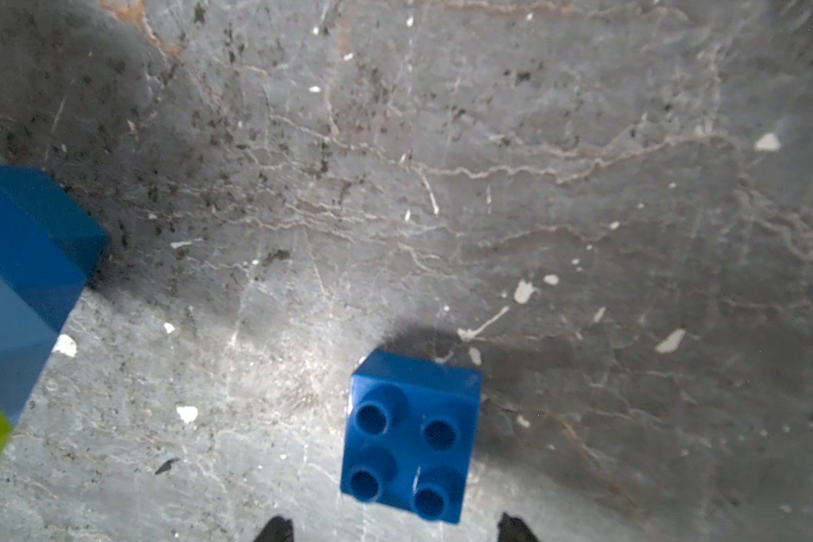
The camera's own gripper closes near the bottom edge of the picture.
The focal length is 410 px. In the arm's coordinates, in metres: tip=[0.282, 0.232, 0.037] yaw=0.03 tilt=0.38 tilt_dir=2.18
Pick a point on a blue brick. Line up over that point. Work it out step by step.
Blue brick: pixel (416, 399)
Where the gripper would land: (408, 519)
Offset right in the picture: about 0.002 m
Offset up in the picture: about 0.028 m
Picture right, in the arm's axes = (cos(yaw), sin(yaw)) = (cos(0.03), sin(0.03)) = (1.000, 0.030)
Picture up, in the arm's axes = (-sin(yaw), cos(yaw)) = (-0.030, 1.000)
Move = offset right * picture right + offset up * picture up = 0.002 * (1.000, 0.030) + 0.028 * (-0.030, 1.000) = (0.001, 0.028) m
Target = tip + move = (0.282, 0.232) + (0.001, 0.028) = (0.283, 0.260) m
Length of the move = sqrt(0.001^2 + 0.028^2) = 0.028 m
Lined up already (within 0.02 m)? 0.028 >= 0.02, so no
